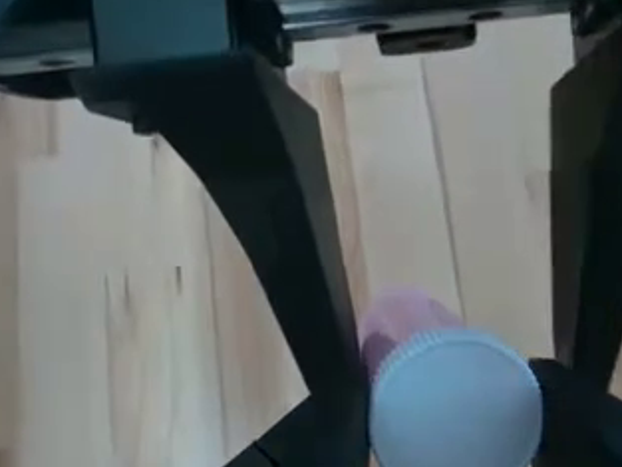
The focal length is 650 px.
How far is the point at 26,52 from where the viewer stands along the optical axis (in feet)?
0.362

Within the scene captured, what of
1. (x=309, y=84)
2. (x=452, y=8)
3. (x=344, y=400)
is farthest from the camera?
(x=309, y=84)

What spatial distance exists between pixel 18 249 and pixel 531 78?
0.933 feet

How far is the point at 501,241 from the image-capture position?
0.318 meters

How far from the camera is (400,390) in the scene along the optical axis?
0.090m

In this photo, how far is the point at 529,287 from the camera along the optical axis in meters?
0.309

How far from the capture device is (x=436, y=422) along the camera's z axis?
0.090 meters

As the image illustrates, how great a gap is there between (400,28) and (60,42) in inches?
2.24

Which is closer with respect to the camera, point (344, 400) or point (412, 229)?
point (344, 400)

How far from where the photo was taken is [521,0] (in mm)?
111

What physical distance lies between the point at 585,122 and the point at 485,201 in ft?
0.730

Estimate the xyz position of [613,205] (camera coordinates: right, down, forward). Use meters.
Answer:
(0.050, -0.005, 0.101)

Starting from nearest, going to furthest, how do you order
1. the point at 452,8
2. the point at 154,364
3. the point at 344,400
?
the point at 344,400
the point at 452,8
the point at 154,364

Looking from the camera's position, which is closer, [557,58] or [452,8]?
[452,8]

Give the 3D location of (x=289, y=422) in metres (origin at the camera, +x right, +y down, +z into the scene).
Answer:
(-0.003, 0.024, 0.080)

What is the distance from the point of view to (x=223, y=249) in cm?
33.6

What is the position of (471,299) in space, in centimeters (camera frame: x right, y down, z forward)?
(8.0, 3.2, 31.1)

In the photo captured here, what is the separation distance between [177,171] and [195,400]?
0.120 metres

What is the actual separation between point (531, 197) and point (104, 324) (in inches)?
8.86

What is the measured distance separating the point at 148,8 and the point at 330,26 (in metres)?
0.032

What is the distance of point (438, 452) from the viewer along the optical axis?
0.090m

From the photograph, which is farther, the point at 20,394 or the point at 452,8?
the point at 20,394

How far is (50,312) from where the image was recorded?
13.27 inches
